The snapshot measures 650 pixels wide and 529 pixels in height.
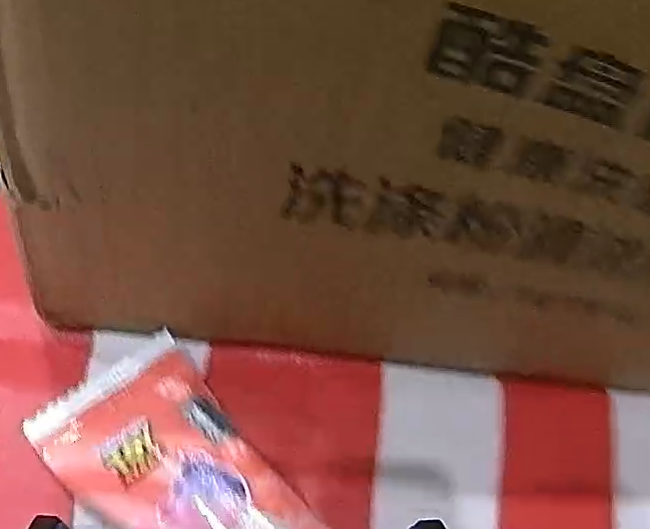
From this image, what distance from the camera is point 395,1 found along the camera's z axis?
0.251 feet

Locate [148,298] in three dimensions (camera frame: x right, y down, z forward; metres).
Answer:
(-0.037, 0.007, 0.128)

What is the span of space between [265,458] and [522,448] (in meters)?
0.066

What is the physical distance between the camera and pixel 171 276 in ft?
0.398

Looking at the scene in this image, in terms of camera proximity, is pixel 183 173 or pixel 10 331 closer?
pixel 183 173

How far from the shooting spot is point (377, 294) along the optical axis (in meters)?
0.127

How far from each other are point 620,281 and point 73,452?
4.69 inches

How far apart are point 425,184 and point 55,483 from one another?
0.095 meters

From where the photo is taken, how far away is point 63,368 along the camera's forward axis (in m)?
0.133

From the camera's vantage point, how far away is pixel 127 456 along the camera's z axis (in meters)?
0.112

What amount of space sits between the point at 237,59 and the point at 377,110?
22mm

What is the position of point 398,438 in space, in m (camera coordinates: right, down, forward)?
(0.018, 0.040, 0.140)

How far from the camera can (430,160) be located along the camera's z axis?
98 mm

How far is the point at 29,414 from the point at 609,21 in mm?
135

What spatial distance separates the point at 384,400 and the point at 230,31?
0.095 m

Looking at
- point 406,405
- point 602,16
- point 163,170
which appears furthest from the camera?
point 406,405

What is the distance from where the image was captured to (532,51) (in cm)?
8.2

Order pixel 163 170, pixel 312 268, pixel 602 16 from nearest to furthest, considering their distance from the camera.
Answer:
pixel 602 16 < pixel 163 170 < pixel 312 268

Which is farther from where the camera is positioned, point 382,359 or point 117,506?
point 382,359

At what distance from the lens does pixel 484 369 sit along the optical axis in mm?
152

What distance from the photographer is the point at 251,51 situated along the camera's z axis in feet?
0.271

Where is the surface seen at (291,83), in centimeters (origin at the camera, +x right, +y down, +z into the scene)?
(-0.4, -2.6, 8.7)

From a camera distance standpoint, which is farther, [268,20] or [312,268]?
[312,268]
